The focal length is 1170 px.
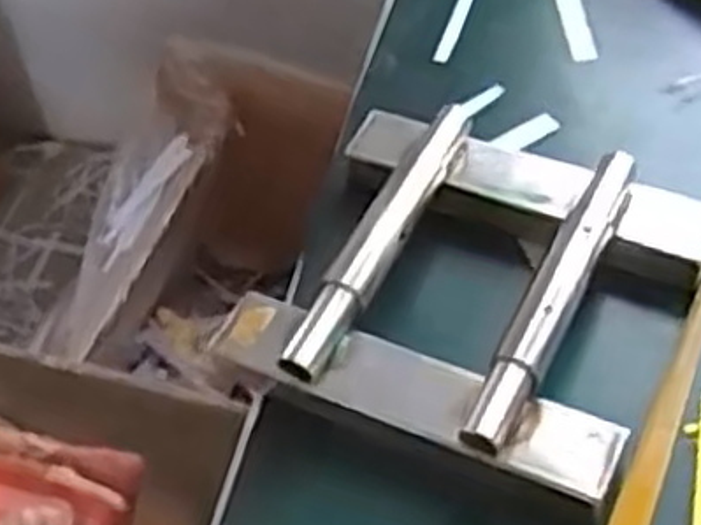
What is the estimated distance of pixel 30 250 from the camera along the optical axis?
1581 millimetres

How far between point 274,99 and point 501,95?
0.53 meters

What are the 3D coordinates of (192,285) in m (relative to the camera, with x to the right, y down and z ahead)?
(-0.174, 0.025, 1.305)

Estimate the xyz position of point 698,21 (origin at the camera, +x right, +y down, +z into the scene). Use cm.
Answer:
(21.7, -15.0, 71.8)

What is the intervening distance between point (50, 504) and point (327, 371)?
29.7 cm

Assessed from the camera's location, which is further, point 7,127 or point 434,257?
point 7,127

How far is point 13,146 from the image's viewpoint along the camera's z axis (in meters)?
1.56

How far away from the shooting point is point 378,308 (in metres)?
0.63

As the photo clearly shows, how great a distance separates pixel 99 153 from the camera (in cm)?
163.7

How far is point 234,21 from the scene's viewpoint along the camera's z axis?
56.38 inches

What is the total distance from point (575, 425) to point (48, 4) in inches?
46.50

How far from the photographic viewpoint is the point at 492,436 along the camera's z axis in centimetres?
49.7

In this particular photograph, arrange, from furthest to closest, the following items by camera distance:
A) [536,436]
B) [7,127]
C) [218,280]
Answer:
[7,127] → [218,280] → [536,436]

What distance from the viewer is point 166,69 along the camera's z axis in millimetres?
1158

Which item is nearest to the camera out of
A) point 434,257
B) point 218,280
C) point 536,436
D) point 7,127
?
point 536,436

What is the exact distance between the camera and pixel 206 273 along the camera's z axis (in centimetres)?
129.9

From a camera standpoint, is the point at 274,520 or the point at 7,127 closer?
the point at 274,520

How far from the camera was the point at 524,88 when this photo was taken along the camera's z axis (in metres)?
0.68

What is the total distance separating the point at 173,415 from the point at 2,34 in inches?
31.03

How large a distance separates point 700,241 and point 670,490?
12.8 cm

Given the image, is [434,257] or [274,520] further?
[434,257]

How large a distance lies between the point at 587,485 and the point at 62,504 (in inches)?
15.36

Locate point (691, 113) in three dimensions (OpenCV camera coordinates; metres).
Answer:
(0.196, -0.086, 0.663)
